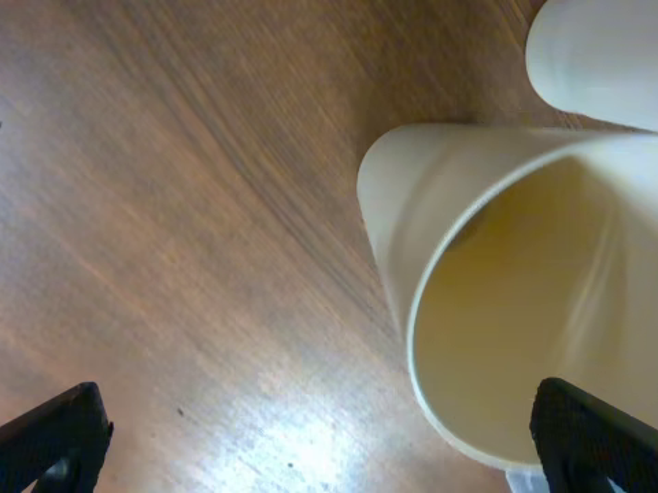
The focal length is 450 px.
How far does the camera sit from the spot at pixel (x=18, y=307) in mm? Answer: Roughly 272 mm.
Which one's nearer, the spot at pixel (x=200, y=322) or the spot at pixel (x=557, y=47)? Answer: It looks like the spot at pixel (x=557, y=47) is nearer.
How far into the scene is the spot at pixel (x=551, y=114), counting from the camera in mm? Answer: Looks like 258 mm.
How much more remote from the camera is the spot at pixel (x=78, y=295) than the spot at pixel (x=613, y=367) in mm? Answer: It's 132 mm farther away.
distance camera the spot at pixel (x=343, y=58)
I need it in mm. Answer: About 239 mm from the camera.
